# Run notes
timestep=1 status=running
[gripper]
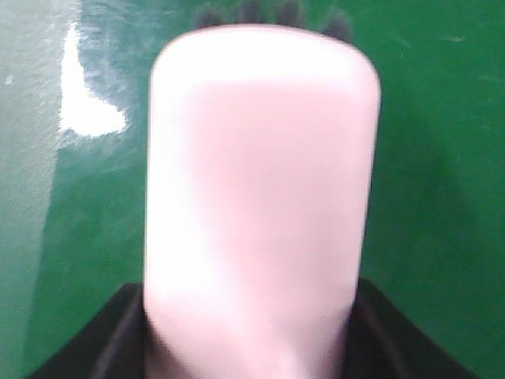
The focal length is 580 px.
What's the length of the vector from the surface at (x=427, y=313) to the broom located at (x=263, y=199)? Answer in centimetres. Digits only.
21

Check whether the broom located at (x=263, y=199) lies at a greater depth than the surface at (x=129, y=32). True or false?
false

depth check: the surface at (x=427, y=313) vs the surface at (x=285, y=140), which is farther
surface at (x=427, y=313)

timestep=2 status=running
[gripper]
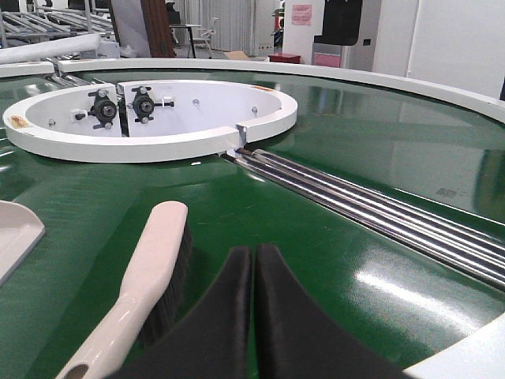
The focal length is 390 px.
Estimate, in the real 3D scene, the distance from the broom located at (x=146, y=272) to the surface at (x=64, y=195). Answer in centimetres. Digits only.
30

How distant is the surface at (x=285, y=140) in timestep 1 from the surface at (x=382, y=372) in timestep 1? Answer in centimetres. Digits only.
4

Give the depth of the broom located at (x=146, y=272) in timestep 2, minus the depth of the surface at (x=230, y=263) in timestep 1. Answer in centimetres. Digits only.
20

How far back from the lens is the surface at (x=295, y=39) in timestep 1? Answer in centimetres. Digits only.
10

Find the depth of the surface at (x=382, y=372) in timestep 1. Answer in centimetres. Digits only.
9

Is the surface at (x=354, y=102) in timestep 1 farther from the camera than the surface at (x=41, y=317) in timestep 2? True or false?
false

